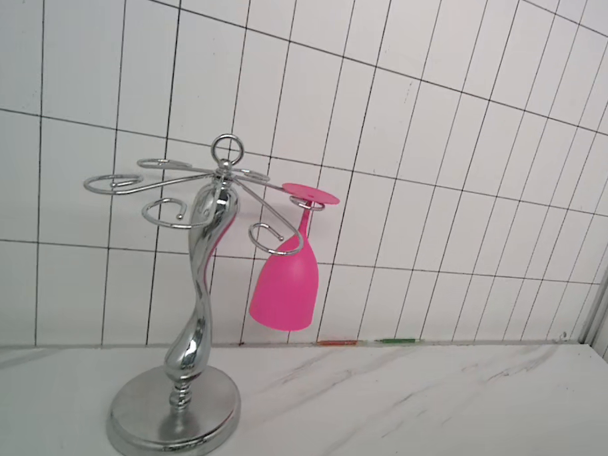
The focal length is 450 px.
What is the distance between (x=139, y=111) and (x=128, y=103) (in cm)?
1.4

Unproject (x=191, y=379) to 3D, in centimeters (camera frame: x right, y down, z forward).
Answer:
(-12.7, 17.4, 60.5)

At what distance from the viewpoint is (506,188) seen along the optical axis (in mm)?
790

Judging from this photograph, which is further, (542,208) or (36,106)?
(542,208)

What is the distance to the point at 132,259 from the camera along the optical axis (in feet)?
2.401

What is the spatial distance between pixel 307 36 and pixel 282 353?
45.6cm

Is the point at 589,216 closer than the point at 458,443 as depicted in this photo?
No

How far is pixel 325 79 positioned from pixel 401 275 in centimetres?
35.9

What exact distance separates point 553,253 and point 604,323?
9.81 inches

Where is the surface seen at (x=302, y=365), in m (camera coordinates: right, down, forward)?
(0.006, 0.203, 0.735)

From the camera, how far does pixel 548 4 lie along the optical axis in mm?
671

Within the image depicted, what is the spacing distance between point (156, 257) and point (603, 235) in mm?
873

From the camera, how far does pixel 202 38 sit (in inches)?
25.10

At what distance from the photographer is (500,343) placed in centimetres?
90.6

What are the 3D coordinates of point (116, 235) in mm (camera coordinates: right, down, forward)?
(-247, 9, 715)

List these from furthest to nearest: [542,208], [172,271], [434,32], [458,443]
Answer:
1. [542,208]
2. [172,271]
3. [434,32]
4. [458,443]

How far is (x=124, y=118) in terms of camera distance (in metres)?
0.661

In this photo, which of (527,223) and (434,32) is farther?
(527,223)

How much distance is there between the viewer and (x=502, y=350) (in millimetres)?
843

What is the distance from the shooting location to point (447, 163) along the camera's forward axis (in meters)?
0.754

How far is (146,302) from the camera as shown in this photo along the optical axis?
2.493 ft

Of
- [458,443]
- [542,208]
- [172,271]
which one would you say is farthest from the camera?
[542,208]

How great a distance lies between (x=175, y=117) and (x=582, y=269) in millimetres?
849
